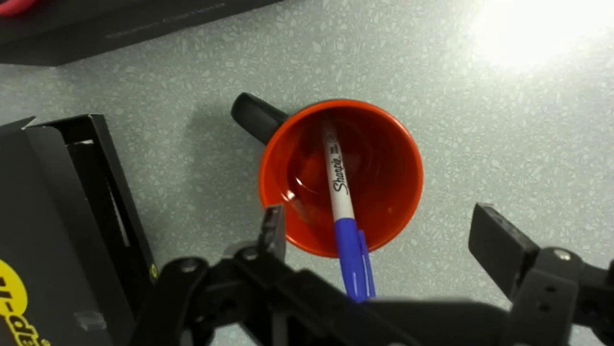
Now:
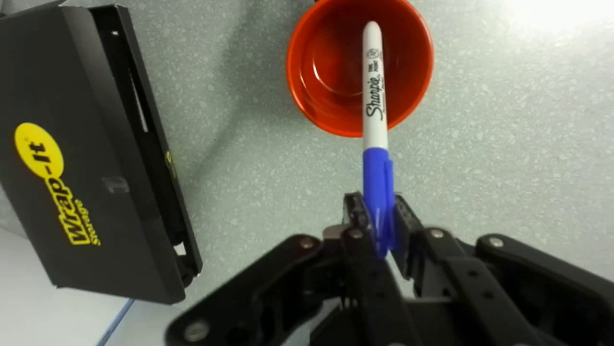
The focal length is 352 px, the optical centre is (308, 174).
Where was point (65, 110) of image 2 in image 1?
[30, 239]
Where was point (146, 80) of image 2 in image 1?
[125, 189]
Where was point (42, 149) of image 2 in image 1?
[2, 283]
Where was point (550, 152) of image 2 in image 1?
[575, 223]
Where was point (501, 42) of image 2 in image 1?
[506, 116]
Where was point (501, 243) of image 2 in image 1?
on the gripper
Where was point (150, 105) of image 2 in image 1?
[131, 216]
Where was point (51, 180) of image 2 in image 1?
[12, 318]
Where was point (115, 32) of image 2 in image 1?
[88, 141]
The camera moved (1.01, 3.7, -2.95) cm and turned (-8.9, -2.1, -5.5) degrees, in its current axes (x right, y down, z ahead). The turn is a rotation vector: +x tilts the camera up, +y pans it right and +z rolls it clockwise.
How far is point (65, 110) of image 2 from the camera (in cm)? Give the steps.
Same point in image 1: (30, 239)
Lens distortion: small
Corrected for the turn = (30, 239) rotated by (8.9, 2.1, 5.5) degrees = (51, 157)
Parallax in y = 157 - 110 = 47 px
Pixels from centre = 157 - 174 = -17 px
Depth = (focal length × move down - pixels from centre × move ahead) / parallax = (352 × 3.7 - (-17) × (-2.95)) / 47 = (1302.4 - 50.15) / 47 = 1252.25 / 47 = 26.6 cm
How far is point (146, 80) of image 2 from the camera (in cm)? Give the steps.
Same point in image 1: (125, 189)
Lens distortion: small
Corrected for the turn = (125, 189) rotated by (8.9, 2.1, 5.5) degrees = (142, 118)
Parallax in y = 118 - 80 = 38 px
Pixels from centre = 118 - 174 = -56 px
Depth = (focal length × move down - pixels from centre × move ahead) / parallax = (352 × 3.7 - (-56) × (-2.95)) / 38 = (1302.4 - 165.2) / 38 = 1137.2 / 38 = 29.9 cm
